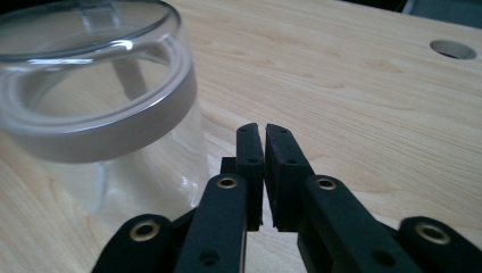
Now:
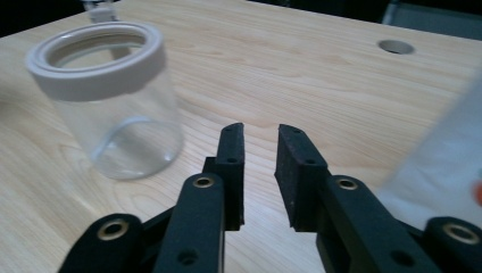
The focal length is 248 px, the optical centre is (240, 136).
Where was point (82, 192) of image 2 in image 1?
[78, 255]
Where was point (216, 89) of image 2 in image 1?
[243, 102]
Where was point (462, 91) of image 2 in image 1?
out of view
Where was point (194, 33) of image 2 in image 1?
[211, 26]
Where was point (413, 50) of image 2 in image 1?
[474, 54]
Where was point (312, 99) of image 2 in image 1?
[362, 120]
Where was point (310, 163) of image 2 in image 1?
on the gripper
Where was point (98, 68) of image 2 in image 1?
[95, 116]
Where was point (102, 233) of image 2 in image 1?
on the gripper
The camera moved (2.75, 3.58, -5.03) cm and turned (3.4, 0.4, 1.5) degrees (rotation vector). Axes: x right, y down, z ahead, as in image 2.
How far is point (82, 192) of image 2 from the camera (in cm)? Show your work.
Match in image 1: (78, 255)
Lens distortion: small
Corrected for the turn = (78, 255) rotated by (-3.4, -0.4, -1.5) degrees = (74, 279)
Shift in y = 279 - 192 = 87 px
Pixels from centre = 279 - 136 = 143 px
Depth = (focal length · move down - pixels from centre · move ahead) / shift = (248 · 3.58 - 143 · (-5.03)) / 87 = (887.84 - (-719.29)) / 87 = 1607.13 / 87 = 18.5 cm
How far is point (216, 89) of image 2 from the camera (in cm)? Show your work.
Match in image 1: (243, 102)
Lens distortion: small
Corrected for the turn = (243, 102) rotated by (-3.4, -0.4, -1.5) degrees = (241, 117)
Shift in y = 117 - 89 = 28 px
Pixels from centre = 117 - 136 = -19 px
Depth = (focal length · move down - pixels from centre · move ahead) / shift = (248 · 3.58 - (-19) · (-5.03)) / 28 = (887.84 - 95.57) / 28 = 792.27 / 28 = 28.3 cm
